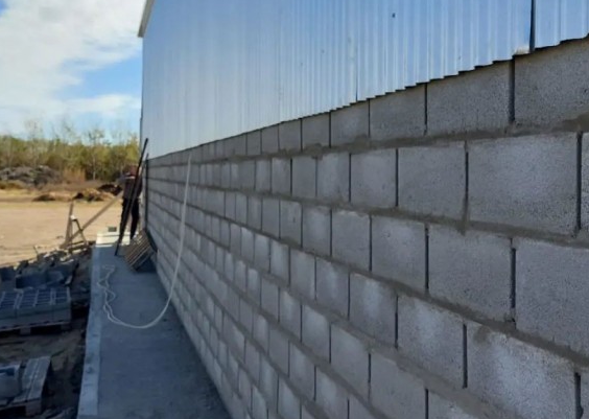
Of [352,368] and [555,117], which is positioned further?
[352,368]

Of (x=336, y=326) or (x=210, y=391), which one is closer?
(x=336, y=326)

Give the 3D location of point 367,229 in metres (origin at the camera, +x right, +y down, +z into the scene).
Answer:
(0.28, 0.08, 2.23)

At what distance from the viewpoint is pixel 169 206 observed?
8.49m

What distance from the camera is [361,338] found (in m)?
2.27

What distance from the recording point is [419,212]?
188cm

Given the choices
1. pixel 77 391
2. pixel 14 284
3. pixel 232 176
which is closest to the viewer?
pixel 232 176

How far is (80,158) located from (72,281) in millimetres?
36339

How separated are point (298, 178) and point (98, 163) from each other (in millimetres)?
44204

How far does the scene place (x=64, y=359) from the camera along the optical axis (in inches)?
261

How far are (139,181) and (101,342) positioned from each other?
7360 millimetres

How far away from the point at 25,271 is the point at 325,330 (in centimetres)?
952

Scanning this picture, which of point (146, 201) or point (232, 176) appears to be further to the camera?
point (146, 201)

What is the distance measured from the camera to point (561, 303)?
4.34ft

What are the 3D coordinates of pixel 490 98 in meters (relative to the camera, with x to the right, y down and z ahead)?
(0.52, -0.30, 1.56)

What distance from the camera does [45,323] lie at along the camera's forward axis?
7.63 m

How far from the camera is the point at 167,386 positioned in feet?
16.7

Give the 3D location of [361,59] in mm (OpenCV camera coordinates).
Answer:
(265, -593, 2296)

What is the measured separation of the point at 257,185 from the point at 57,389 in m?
3.49

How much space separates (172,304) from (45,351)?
163 centimetres

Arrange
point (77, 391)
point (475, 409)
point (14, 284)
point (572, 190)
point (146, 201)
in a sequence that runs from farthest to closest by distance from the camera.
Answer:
point (146, 201) > point (14, 284) > point (77, 391) > point (475, 409) > point (572, 190)

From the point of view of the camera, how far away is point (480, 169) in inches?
62.3

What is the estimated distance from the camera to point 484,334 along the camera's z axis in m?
1.57
